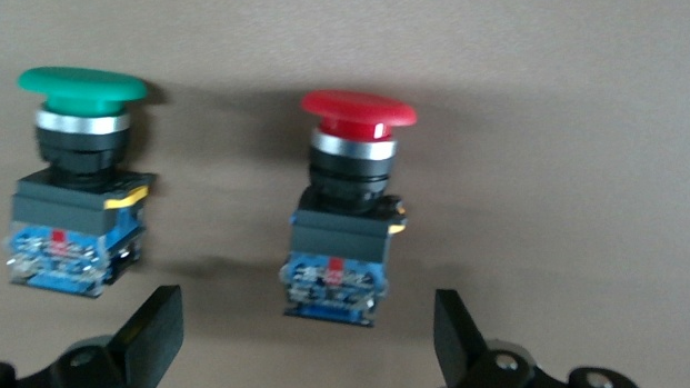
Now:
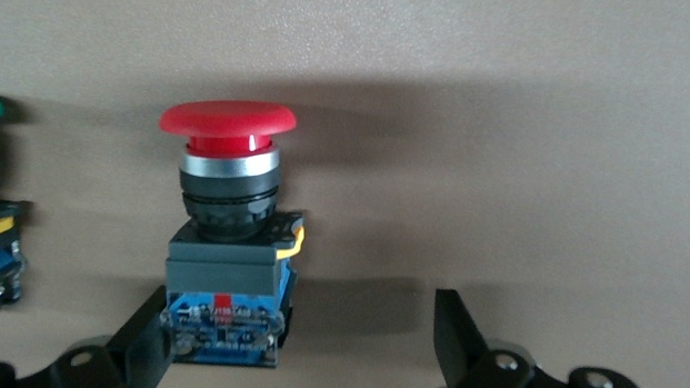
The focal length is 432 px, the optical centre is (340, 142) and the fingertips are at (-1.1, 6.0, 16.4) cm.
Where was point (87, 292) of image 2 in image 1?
[200, 257]
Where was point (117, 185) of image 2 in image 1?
[235, 162]
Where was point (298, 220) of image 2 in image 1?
[398, 203]
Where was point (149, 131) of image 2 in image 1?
[268, 116]
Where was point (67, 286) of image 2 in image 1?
[182, 250]
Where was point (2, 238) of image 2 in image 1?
[135, 205]
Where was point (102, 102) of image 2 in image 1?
[229, 88]
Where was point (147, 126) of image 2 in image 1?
[267, 111]
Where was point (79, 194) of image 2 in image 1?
[201, 169]
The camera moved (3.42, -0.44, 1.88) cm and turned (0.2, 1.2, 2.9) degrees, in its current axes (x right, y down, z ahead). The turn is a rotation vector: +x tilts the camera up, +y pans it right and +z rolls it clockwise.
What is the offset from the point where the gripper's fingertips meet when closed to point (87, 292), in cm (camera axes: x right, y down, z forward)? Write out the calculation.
Match in image 1: (200, 257)
Lens distortion: small
Without the rotation = (200, 257) rotated by (-0.2, -1.2, -2.9) degrees = (196, 267)
Shift in x = 196 − 87 = 109 px
Pixels from centre = 196 − 340 = -144 px
Depth = (focal length × move right − pixels from centre × move ahead) / shift = (432 × 3.42 − (-144) × 1.88) / 109 = (1477.44 − (-270.72)) / 109 = 1748.16 / 109 = 16.0 cm
Right of the camera ≈ -9.5 cm
Down from the camera ≈ 5.7 cm
Offset = (right, down, depth) − fingertips = (-9.5, 5.7, 16.0) − (-1.1, 6.0, 16.4) = (-8.4, -0.3, -0.4) cm
Is that point where the fingertips would close? no
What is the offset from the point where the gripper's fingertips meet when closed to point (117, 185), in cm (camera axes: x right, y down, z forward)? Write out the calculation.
Match in image 1: (235, 162)
Lens distortion: small
Without the rotation = (235, 162) rotated by (-0.2, -1.2, -2.9) degrees = (227, 169)
Shift in x = 227 − 117 = 110 px
Pixels from centre = 227 − 340 = -113 px
Depth = (focal length × move right − pixels from centre × move ahead) / shift = (432 × 3.42 − (-113) × 1.88) / 110 = (1477.44 − (-212.44)) / 110 = 1689.88 / 110 = 15.4 cm
Right of the camera = (x − centre x) × depth / focal length = (117 − 340) × 15.4 / 432 = -7.9 cm
Down from the camera = (y − centre y) × depth / focal length = (185 − 142) × 15.4 / 432 = 1.5 cm
Offset = (right, down, depth) − fingertips = (-7.9, 1.5, 15.4) − (-1.1, 6.0, 16.4) = (-6.8, -4.5, -1.0) cm
Is that point where the fingertips would close? no
